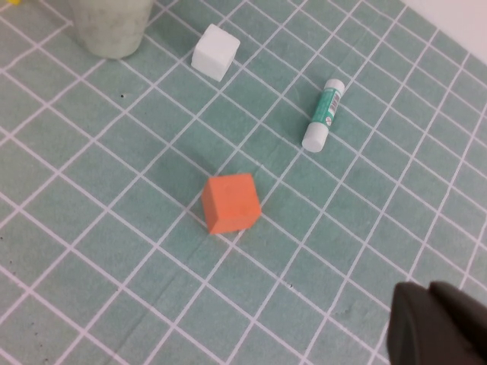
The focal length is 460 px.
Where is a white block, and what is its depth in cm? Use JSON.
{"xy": [214, 55], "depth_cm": 43.3}
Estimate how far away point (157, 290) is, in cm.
35.5
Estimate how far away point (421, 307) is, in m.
0.097
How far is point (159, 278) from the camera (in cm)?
36.0
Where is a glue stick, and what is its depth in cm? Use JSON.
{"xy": [316, 132], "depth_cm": 44.2}
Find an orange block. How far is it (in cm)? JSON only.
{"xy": [230, 199], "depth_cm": 36.3}
